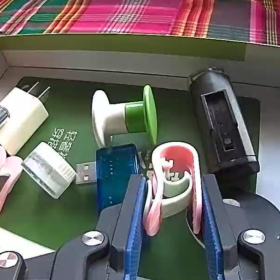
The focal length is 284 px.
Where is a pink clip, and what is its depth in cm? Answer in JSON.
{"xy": [178, 176], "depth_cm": 13.2}
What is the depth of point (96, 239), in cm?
7.7
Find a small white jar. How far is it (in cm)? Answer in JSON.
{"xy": [49, 170], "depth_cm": 13.1}
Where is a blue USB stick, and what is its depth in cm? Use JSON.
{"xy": [116, 172], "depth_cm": 13.8}
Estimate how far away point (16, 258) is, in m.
0.064
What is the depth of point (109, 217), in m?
0.090
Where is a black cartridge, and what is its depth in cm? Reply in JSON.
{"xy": [224, 126], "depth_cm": 14.2}
